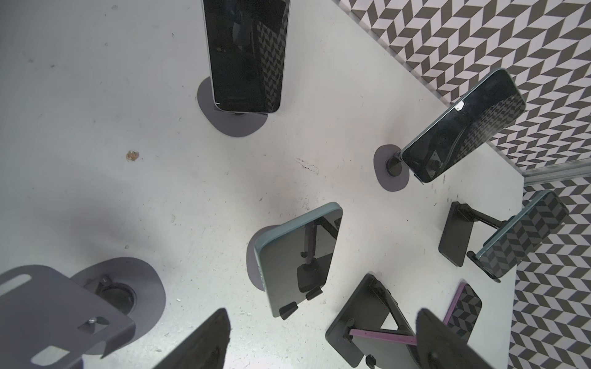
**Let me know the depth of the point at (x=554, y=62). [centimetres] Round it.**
It's 37 cm away.

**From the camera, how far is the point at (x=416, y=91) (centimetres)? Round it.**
43 cm, roughly.

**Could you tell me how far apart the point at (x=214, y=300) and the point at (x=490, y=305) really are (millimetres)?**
561 mm

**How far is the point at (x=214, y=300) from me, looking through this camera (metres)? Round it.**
I'd say 0.24 m.

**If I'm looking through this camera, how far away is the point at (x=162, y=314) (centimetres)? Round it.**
Estimated at 22 cm.

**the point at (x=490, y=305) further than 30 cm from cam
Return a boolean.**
true

